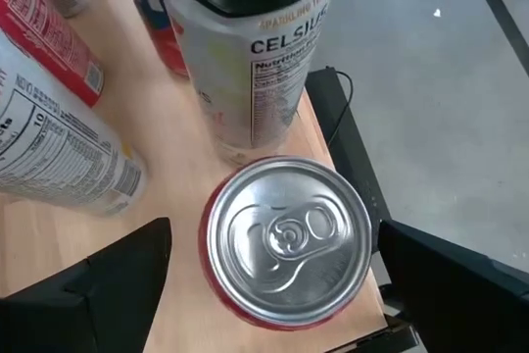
Suppose the carried can at (284, 228) got nudged directly away from the red can at (32, 24). Would it move to the right or left in the image? Answer: right
To reach the red can at (32, 24) starting at the carried can at (284, 228), which would be the wrong way to move in the image, left or right? Answer: right
